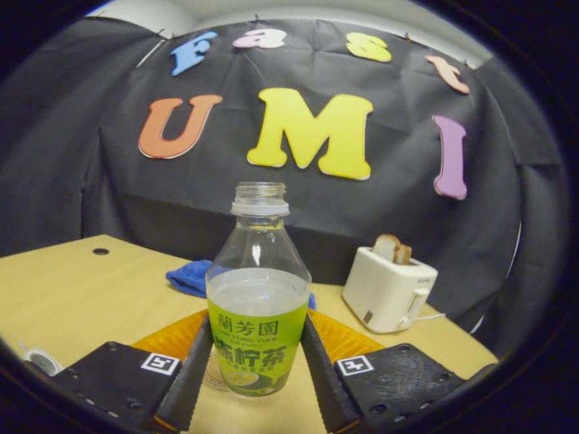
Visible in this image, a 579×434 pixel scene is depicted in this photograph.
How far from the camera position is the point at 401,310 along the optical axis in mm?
313

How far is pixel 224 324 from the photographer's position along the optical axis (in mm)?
95

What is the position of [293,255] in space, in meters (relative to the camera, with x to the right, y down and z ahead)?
(0.003, 0.025, 0.116)

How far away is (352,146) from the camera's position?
0.54 metres

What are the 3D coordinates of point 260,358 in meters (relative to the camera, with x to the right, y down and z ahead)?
(-0.014, 0.097, 0.095)

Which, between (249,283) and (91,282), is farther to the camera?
(91,282)

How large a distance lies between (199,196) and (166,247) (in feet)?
0.80

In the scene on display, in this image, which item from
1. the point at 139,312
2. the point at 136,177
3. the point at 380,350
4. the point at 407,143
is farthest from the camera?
the point at 136,177

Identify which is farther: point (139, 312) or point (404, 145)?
point (404, 145)

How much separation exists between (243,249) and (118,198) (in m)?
0.86

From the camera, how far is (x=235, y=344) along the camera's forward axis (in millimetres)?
94

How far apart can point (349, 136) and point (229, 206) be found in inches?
16.60

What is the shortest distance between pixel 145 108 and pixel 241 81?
0.47 m

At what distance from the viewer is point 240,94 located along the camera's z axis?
0.59m

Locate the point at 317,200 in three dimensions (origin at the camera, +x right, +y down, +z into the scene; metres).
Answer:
(0.077, -0.049, 0.554)

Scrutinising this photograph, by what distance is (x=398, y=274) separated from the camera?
1.063 feet

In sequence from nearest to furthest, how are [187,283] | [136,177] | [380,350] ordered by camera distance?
[380,350], [187,283], [136,177]

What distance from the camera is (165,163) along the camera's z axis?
0.61 meters

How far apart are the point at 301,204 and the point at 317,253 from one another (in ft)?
0.53

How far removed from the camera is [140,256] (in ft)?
1.63

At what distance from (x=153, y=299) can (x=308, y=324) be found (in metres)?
0.36

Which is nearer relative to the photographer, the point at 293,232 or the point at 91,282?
the point at 91,282

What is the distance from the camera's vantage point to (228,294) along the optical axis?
9.7cm
